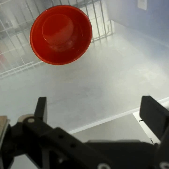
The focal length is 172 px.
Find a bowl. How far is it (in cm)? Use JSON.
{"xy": [61, 35], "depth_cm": 47.2}
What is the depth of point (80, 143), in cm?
8.6
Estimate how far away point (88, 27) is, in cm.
42.5
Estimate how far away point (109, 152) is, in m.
0.09
